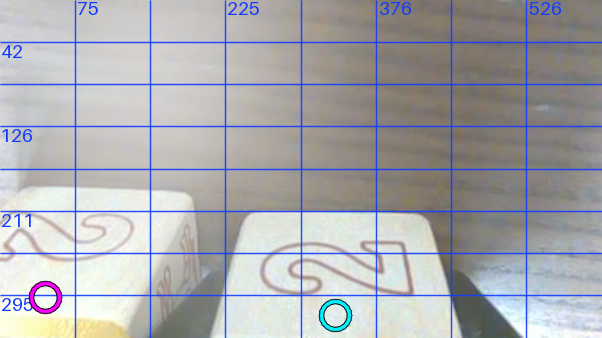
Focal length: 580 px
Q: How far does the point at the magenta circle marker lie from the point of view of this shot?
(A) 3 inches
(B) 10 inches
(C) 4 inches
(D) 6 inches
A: A
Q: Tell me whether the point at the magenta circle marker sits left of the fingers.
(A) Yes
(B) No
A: A
